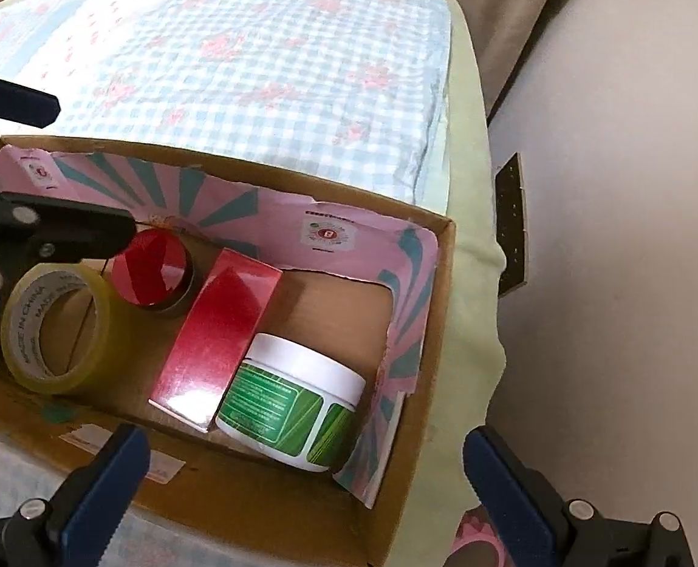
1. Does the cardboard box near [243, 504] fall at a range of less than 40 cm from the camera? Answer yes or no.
yes
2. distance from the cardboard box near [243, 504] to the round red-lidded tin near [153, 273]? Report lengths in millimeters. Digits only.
146
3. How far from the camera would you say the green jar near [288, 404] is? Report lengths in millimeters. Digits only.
174
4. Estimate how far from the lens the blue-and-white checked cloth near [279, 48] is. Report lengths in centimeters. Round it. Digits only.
33
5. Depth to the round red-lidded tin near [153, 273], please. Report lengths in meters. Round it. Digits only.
0.21
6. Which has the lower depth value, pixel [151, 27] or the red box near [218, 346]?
red box near [218, 346]
